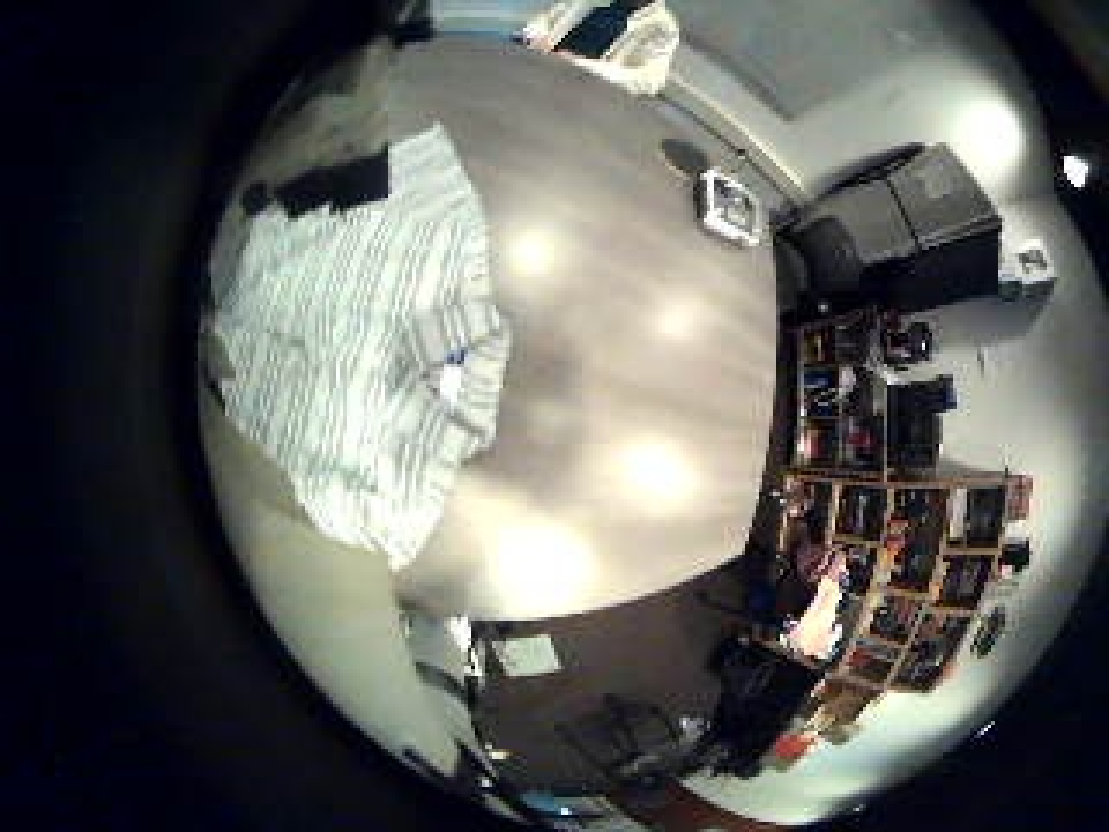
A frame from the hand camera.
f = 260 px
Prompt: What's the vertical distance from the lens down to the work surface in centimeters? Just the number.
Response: 34.3

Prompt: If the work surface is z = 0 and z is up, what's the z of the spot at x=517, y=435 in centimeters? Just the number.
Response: 0.0

